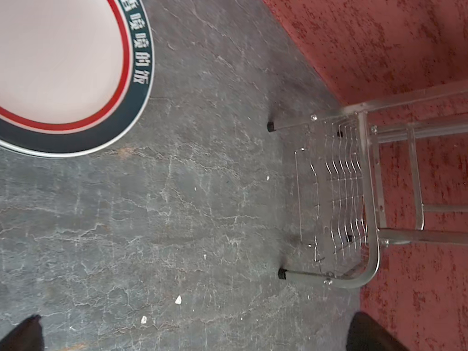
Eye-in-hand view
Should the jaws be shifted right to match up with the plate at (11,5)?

no

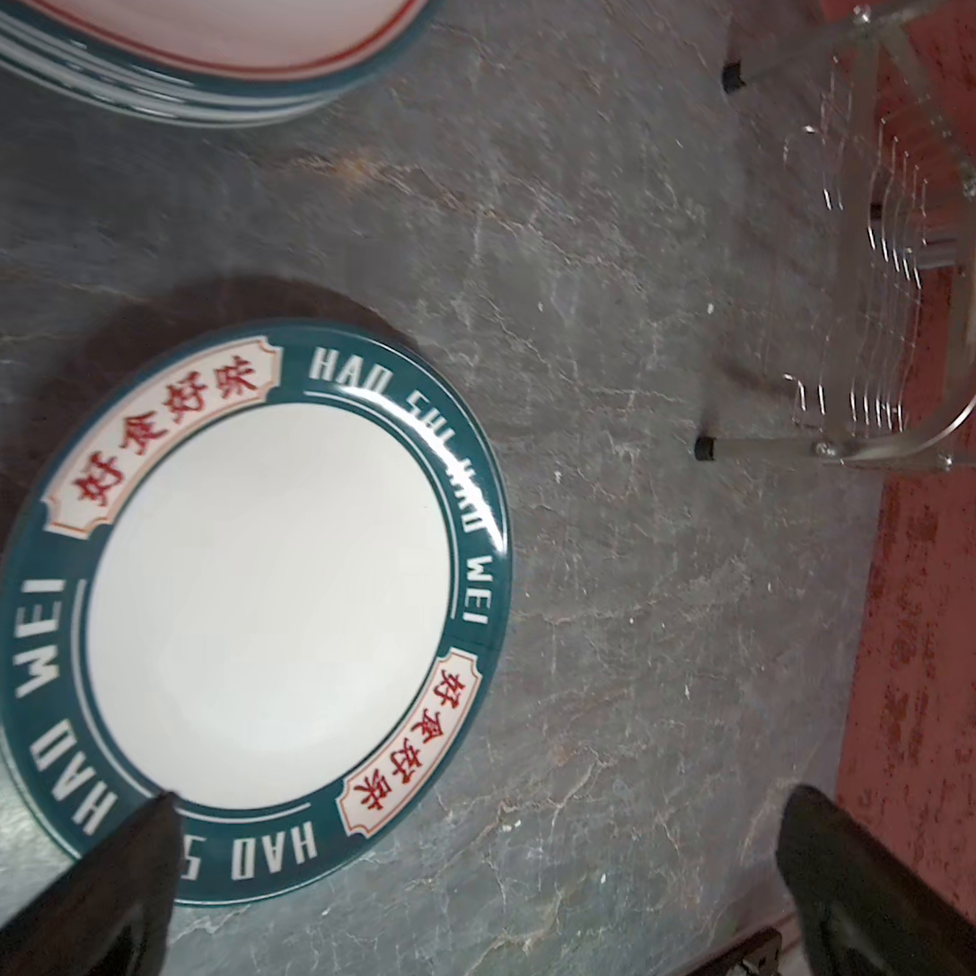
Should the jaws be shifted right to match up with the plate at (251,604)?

no

